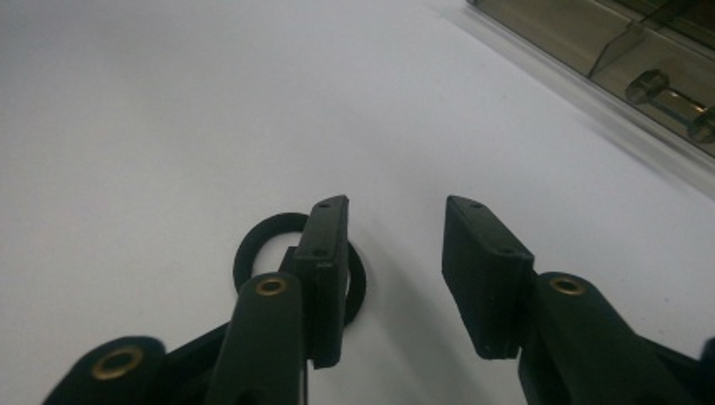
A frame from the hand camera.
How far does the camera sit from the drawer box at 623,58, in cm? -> The range from the camera to the drawer box at 623,58 is 14.3cm.
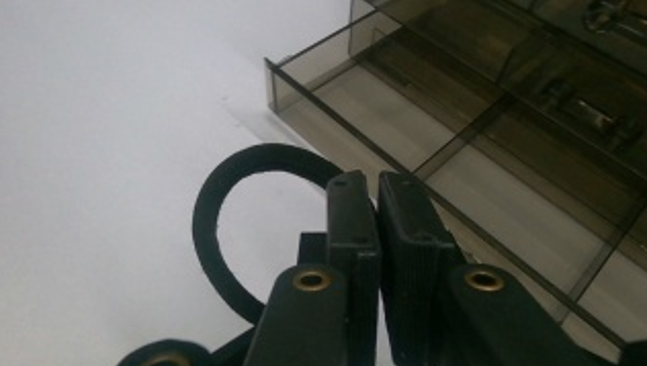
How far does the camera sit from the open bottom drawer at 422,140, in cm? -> The range from the camera to the open bottom drawer at 422,140 is 20.4cm.
